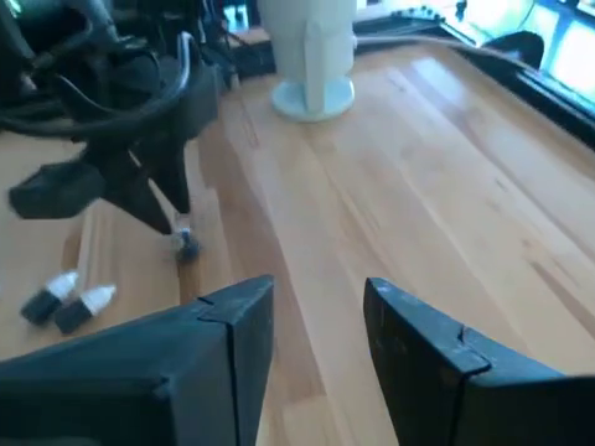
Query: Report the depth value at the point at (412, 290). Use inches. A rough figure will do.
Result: 12 in
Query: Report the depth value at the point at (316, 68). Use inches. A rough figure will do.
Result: 17 in
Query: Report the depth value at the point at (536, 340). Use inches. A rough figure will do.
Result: 11 in
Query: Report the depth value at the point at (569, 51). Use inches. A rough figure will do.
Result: 90 in
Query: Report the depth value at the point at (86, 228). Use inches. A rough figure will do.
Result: 15 in
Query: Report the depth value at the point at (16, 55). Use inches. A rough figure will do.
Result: 7 in
